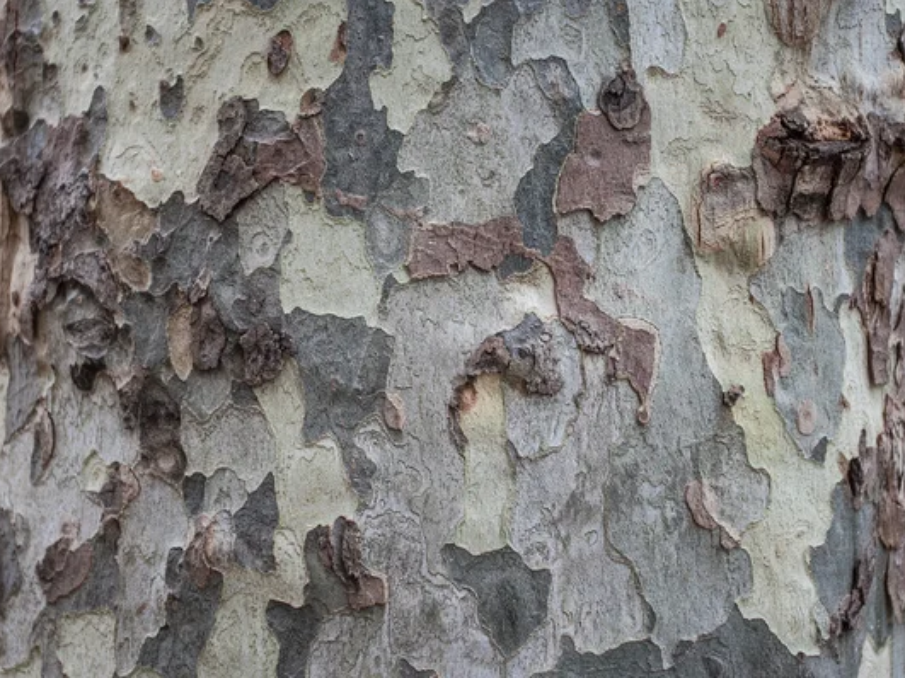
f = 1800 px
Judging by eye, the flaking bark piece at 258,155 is 94.7 centimeters from the camera.
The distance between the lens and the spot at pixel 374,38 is 94.5 centimeters.
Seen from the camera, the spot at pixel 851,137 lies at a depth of 96.9 centimeters.
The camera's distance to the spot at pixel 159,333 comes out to 96.0 centimeters.
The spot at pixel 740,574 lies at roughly 95.0 centimeters from the camera.
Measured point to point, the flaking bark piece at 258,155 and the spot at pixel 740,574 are 33.7 centimeters apart.
